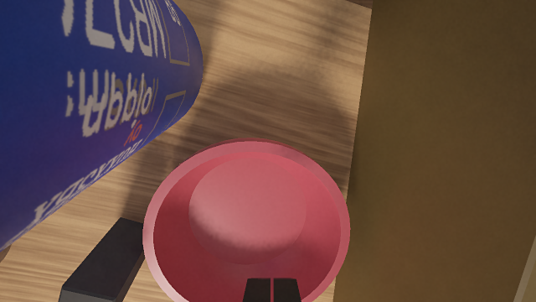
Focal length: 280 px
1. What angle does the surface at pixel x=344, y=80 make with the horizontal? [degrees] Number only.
0
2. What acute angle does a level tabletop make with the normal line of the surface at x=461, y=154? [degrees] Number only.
0
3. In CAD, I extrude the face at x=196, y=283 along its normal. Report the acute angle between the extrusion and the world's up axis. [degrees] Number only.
76
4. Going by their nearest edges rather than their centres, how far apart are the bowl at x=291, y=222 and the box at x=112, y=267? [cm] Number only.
0.5
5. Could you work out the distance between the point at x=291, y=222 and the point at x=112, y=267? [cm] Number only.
8.5
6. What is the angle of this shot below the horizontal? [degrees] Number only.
74
